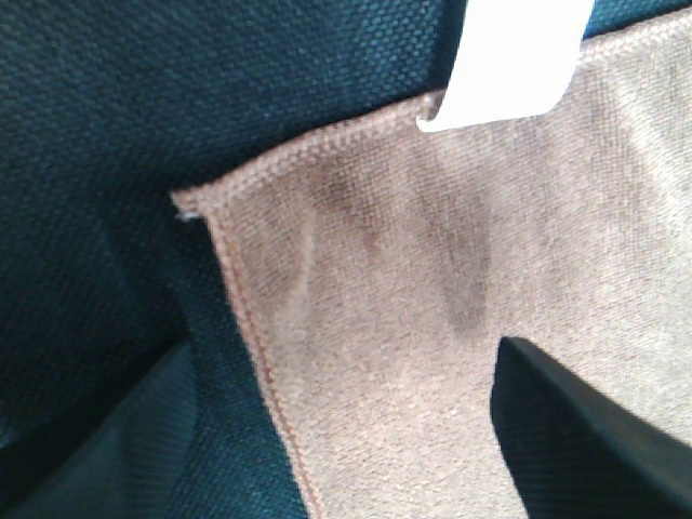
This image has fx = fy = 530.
Where does the towel at x=455, y=323 sit, left or right, with respect to the gripper?
A: left
B: right
Answer: B: right
on the wrist cam picture how far up or down is the tag at x=508, y=61 from where the fingers aim
A: 67 mm down
B: 67 mm up
Answer: B: 67 mm up
How far does the hand need to go straight ahead to be even with the towel at x=455, y=323 in millimeters? A rough figure will do.
Answer: 17 mm
What distance along the pointing axis separates the jaws from the tag at x=508, y=61 in millimeters? A rough figure will do.
Answer: 18 mm
Which way is the tag at x=508, y=61, left or right of the gripper jaws?
A: right
B: left
Answer: A: right
